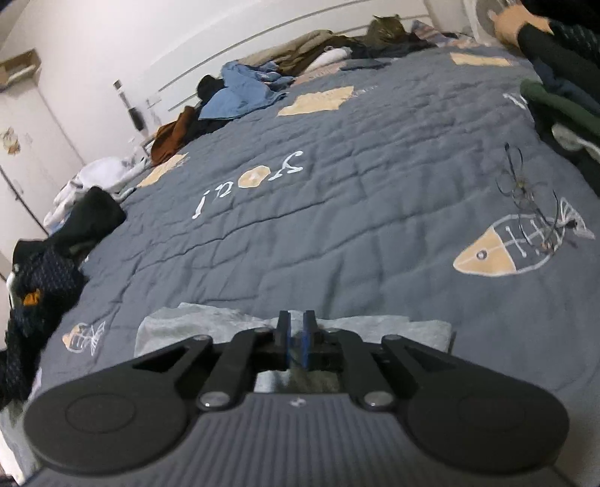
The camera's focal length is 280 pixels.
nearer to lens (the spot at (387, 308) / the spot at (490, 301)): The spot at (490, 301)
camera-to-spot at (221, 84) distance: 1017 mm
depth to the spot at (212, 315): 202 mm
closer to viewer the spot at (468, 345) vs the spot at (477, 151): The spot at (468, 345)
